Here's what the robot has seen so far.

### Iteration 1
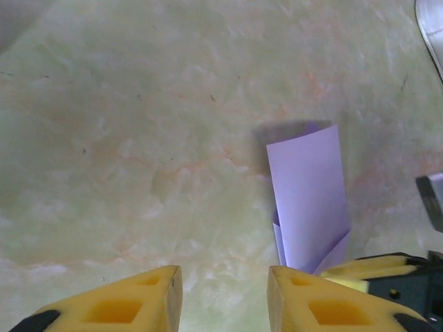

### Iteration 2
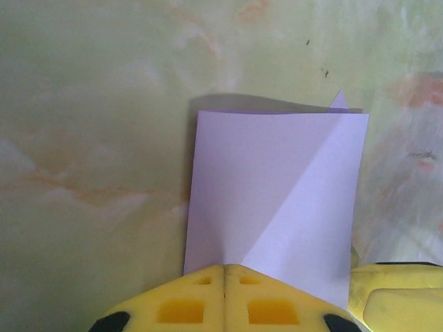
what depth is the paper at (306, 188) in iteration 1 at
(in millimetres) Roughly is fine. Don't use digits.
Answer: two hundred forty-eight millimetres
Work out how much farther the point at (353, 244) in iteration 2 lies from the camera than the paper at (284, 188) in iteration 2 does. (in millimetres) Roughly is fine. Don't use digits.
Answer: sixty millimetres
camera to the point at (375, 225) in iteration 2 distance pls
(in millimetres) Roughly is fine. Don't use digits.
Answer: one hundred eighty-seven millimetres
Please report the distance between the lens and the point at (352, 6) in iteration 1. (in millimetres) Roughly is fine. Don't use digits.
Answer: three hundred twenty-one millimetres
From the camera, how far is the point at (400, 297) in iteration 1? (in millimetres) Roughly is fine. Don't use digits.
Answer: one hundred eighty-four millimetres
